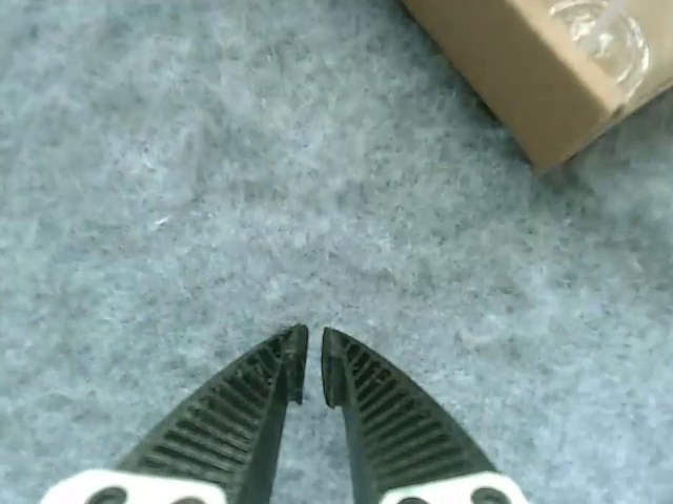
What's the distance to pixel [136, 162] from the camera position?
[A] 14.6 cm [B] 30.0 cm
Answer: [A] 14.6 cm
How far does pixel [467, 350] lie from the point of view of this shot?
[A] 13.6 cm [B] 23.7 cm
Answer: [A] 13.6 cm
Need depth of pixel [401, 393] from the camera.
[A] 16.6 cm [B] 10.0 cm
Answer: [B] 10.0 cm
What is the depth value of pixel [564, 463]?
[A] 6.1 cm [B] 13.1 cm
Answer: [B] 13.1 cm
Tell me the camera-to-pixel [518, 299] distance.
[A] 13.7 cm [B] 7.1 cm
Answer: [A] 13.7 cm
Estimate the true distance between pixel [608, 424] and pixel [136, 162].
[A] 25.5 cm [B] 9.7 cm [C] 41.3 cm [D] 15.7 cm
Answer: [D] 15.7 cm
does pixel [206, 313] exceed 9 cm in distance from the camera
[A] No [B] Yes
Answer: [B] Yes
